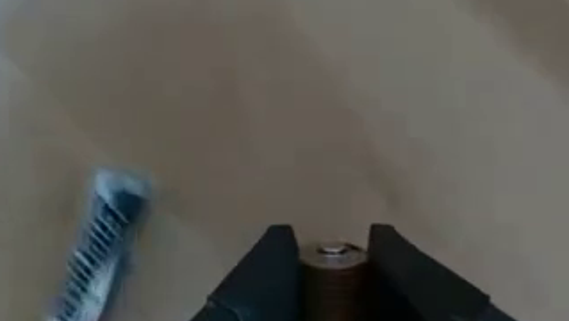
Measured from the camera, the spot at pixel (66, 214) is 11.8 centimeters away.
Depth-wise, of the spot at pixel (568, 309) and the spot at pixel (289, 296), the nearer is the spot at pixel (289, 296).
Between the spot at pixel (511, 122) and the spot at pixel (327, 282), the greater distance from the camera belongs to the spot at pixel (511, 122).
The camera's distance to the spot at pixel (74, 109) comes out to 11.4 centimeters.
